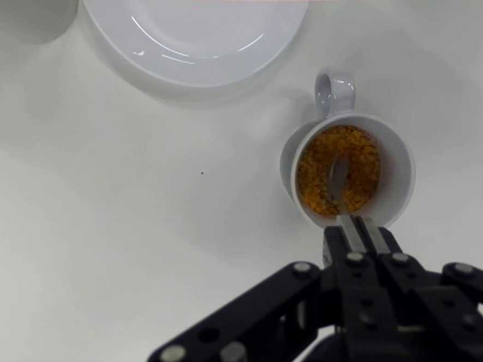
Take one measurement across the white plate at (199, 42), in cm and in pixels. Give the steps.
Actual span ≈ 15.0 cm
Edge pixels: (107, 43), (288, 43)
Span in pixels = 288 − 107 = 181 px
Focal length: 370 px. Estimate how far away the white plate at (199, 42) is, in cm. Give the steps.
Distance = focal length × actual span / span in pixels = 370 × 15.0 / 181 = 30.7 cm
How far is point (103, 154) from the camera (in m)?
0.334
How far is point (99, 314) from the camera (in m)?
0.358
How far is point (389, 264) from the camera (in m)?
0.123
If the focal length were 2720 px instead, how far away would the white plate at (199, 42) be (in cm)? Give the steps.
Distance = focal length × actual span / span in pixels = 2720 × 15.0 / 181 = 225.4 cm
